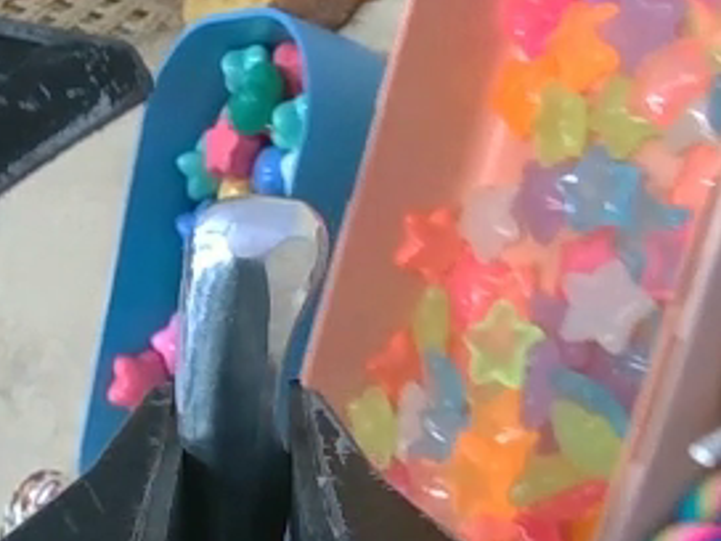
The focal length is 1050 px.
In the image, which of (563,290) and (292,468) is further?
(563,290)

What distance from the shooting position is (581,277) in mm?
251

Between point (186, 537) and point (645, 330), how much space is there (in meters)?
0.146

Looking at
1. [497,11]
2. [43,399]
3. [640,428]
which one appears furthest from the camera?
[43,399]

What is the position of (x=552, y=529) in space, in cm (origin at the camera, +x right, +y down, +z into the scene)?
(4.3, 5.8, 23.9)

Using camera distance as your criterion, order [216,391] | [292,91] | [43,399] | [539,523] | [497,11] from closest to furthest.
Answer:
1. [216,391]
2. [539,523]
3. [497,11]
4. [292,91]
5. [43,399]

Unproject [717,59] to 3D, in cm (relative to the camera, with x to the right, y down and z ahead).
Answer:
(7.6, -4.5, 23.2)

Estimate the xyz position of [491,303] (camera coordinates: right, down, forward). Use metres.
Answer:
(0.033, 0.009, 0.272)

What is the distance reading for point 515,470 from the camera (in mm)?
250

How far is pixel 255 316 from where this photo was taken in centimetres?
11.1

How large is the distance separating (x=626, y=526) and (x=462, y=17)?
14.0 centimetres

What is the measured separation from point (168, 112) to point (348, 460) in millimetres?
275

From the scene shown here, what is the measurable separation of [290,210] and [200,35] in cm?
25.5

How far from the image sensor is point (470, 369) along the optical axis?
26.8 cm

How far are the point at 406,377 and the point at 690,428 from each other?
0.315 ft

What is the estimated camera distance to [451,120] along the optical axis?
0.931 feet

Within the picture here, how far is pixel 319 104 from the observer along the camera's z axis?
29.6cm

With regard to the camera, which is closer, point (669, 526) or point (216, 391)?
point (216, 391)

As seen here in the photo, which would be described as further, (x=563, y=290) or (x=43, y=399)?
(x=43, y=399)

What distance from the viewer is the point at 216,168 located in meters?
0.359

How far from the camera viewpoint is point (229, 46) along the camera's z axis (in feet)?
1.170

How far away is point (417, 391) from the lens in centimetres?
28.0

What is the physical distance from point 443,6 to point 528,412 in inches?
4.15
